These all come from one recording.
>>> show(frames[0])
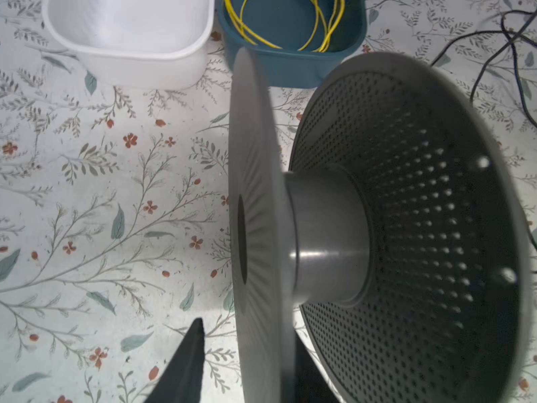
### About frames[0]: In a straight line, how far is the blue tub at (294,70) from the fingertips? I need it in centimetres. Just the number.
25.7

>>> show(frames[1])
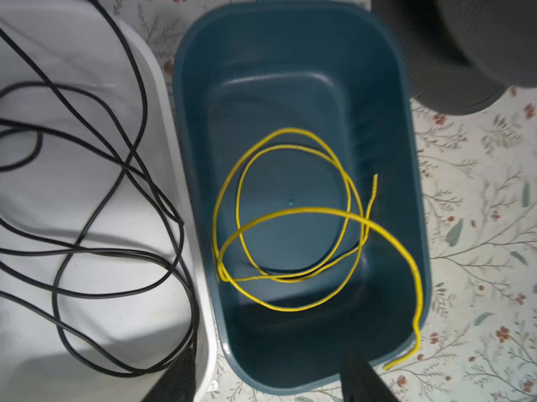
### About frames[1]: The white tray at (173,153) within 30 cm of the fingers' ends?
Yep.

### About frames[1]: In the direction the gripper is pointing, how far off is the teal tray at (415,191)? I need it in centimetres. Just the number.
12.2

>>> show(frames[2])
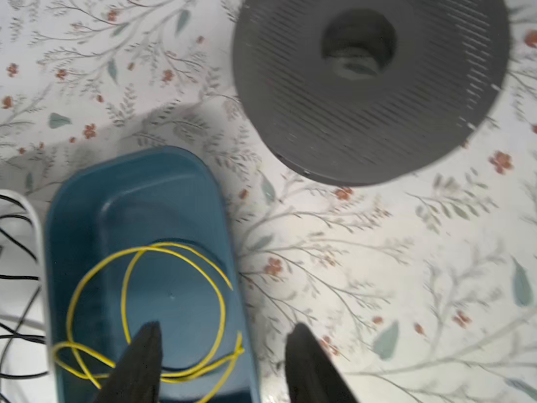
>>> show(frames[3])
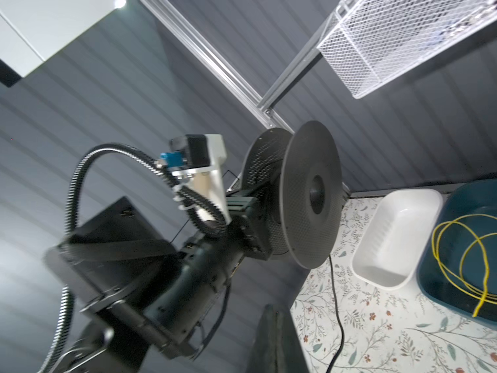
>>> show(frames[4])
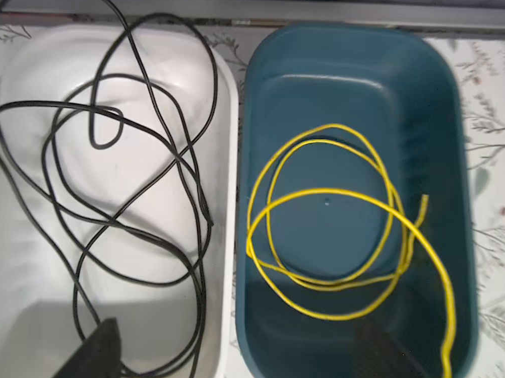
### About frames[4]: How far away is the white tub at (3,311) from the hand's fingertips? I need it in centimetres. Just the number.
22.0

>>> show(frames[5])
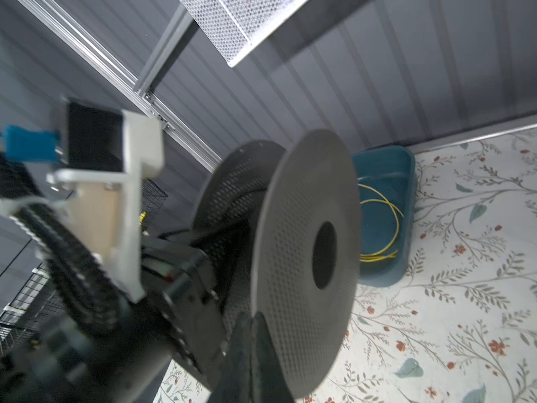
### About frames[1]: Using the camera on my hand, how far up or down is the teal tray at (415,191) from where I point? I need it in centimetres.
1.9 up

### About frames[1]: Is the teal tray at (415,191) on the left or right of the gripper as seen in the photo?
right

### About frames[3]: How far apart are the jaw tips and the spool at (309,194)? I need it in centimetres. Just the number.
21.7

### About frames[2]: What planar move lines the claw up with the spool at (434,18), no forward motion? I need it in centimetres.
15.8 right and 6.1 up

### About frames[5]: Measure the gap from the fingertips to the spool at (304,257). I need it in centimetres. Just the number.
7.9

